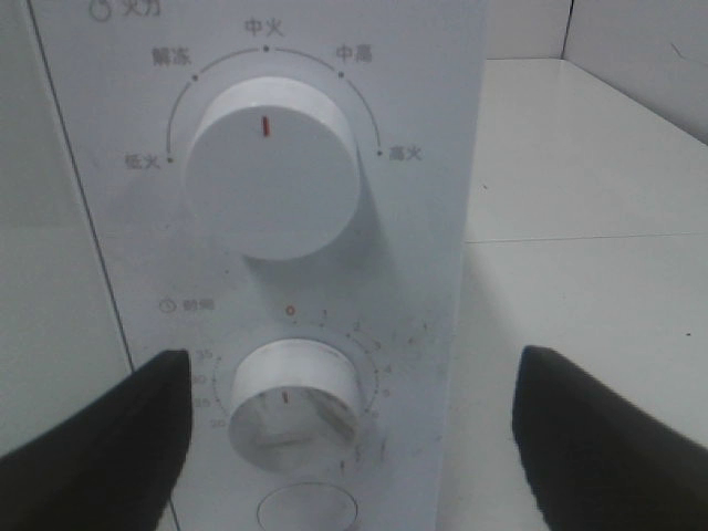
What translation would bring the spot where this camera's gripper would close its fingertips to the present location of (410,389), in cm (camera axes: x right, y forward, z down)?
(1.7, 5.0, 1.4)

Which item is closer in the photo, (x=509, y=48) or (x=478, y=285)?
(x=478, y=285)

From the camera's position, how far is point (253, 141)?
0.109 meters

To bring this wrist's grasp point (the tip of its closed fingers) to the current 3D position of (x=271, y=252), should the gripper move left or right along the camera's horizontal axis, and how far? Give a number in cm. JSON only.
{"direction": "left", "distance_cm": 1.9}

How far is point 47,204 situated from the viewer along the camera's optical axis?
0.133 m

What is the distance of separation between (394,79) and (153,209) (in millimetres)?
65

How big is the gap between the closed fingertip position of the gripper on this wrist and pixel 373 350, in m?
0.041

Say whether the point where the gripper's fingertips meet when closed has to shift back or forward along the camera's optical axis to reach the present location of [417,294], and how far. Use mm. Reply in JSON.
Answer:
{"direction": "forward", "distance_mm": 32}

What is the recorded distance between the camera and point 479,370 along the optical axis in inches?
12.85

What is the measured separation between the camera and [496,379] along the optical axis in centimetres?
31.9

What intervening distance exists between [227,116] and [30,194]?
59 mm

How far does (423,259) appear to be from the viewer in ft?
0.479

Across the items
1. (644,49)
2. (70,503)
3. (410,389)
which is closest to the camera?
(70,503)

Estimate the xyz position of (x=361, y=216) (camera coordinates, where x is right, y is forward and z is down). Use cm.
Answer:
(0.2, 13.8, -0.7)

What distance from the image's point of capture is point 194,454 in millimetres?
179

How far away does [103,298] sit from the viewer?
0.147 meters

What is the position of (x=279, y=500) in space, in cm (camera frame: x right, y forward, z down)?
(-2.6, 19.3, 8.9)

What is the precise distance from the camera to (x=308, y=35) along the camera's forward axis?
0.116 meters

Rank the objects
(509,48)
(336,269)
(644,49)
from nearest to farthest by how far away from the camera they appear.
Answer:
(336,269) → (644,49) → (509,48)

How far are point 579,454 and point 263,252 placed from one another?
73 mm

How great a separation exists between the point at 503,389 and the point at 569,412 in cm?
22.8

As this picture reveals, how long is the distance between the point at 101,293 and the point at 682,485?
0.133 meters

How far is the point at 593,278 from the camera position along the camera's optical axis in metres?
0.408

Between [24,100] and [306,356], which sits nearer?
[24,100]

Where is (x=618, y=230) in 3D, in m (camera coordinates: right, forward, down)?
(0.222, 0.467, -0.011)

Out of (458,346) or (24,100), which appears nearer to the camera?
(24,100)
